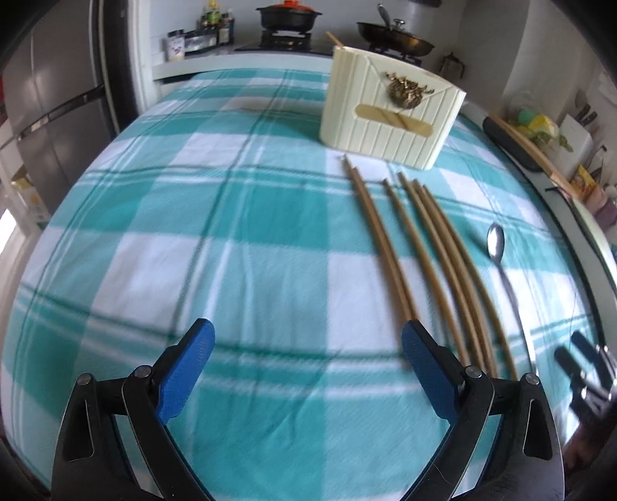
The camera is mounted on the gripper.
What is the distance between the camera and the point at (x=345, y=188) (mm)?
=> Roughly 227 millimetres
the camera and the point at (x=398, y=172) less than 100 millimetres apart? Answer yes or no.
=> No
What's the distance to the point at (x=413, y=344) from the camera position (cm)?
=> Roughly 9.6 centimetres
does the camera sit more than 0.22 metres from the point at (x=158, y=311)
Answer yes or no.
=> No
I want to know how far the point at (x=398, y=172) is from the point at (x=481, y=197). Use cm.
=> Roughly 14.3 centimetres
